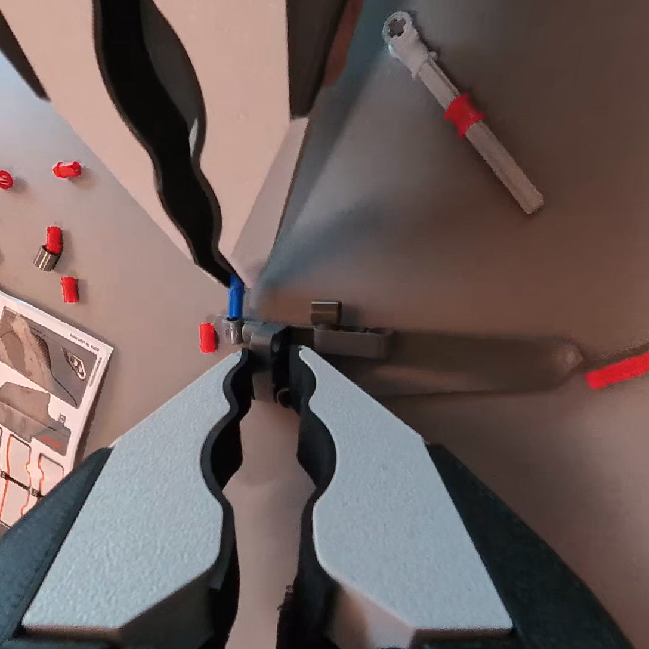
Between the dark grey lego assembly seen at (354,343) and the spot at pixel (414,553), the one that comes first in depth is the spot at pixel (414,553).
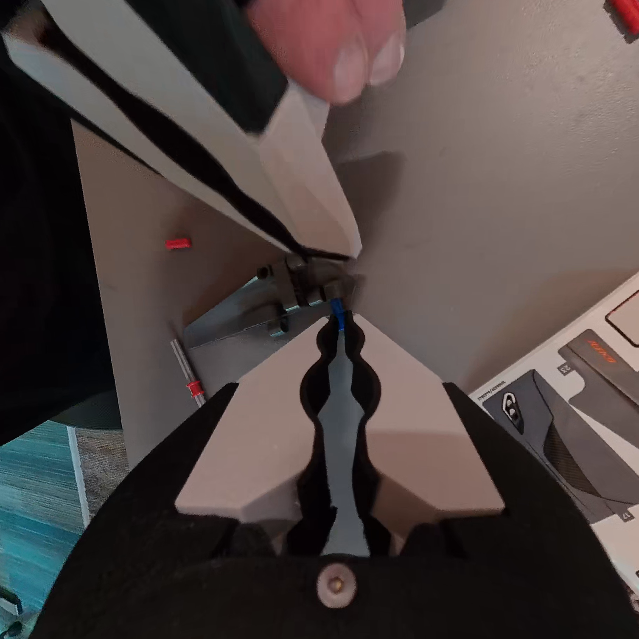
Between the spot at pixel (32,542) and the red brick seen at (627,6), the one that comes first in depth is the red brick seen at (627,6).
